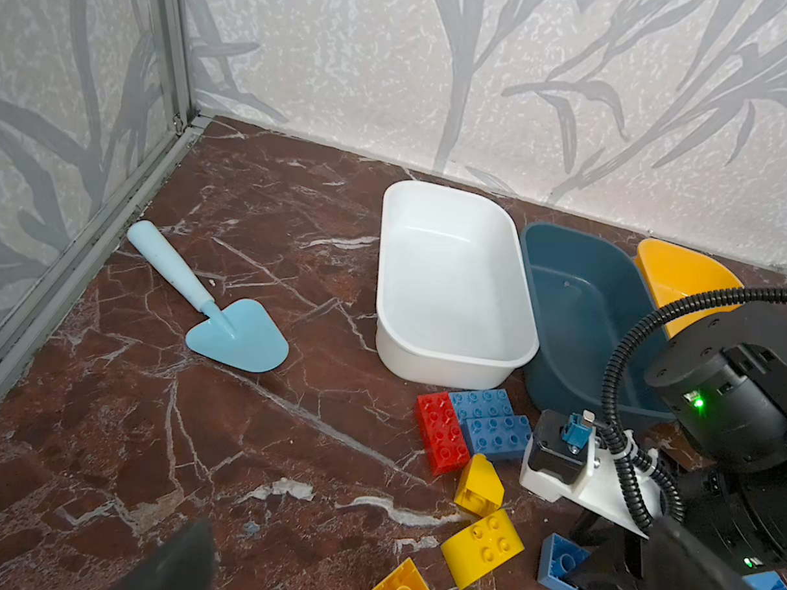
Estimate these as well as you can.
Input: Which direction should the yellow brick at pixel <484, 544> be nudged, left or right, to bring it sideways toward the light-blue toy trowel in the picture?
A) right
B) left
Output: B
Input: Sharing only one half of the picture, right or left, which half would mostly leave out the long blue brick at pixel <566, 554>?
A) right
B) left
Output: B
Input: Suppose the picture is shown in a mirror. Does the long blue brick at pixel <566, 554> then appear on the right?
A) yes
B) no
Output: B
Input: Say the light-blue toy trowel is blown leftward. Does it drift toward the edge or the middle of the image?
A) the middle
B) the edge
Output: B
Input: Working up from the photo's lower edge, would the yellow sloped lego at pixel <480, 489> be met sooner than the light-blue toy trowel?
A) yes
B) no
Output: A
